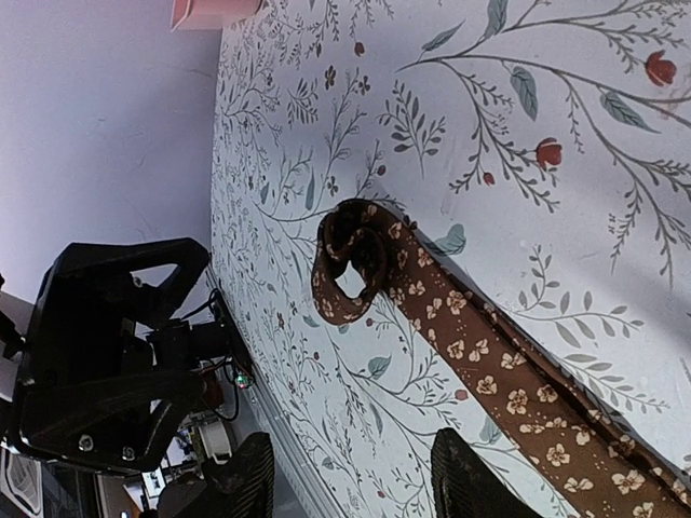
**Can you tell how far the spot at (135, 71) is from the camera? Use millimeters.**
509 millimeters

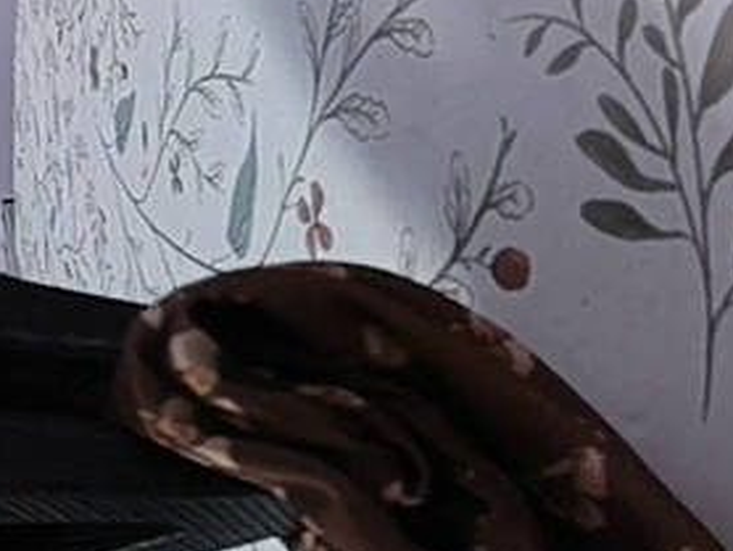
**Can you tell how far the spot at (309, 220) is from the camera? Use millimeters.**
166 millimeters

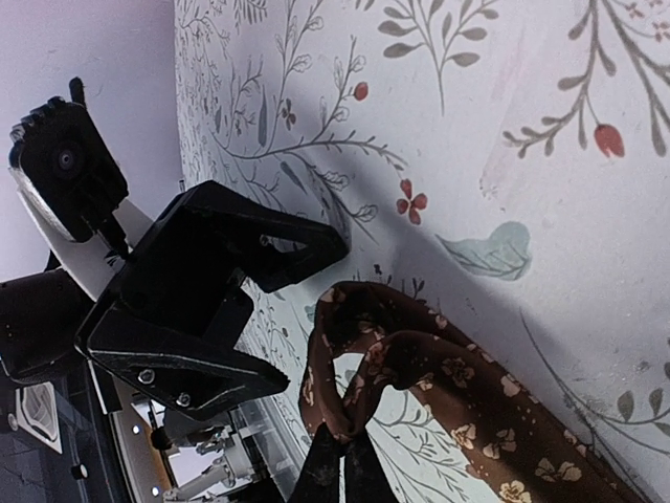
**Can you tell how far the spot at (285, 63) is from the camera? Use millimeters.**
143 millimeters

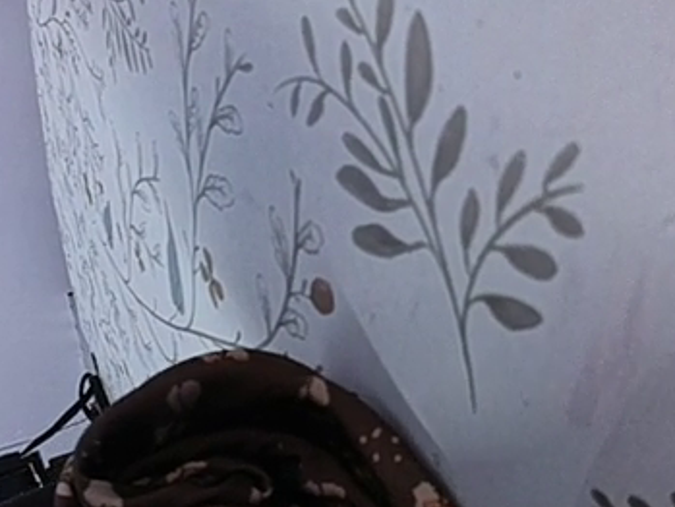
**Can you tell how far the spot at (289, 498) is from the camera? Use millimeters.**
91 millimeters

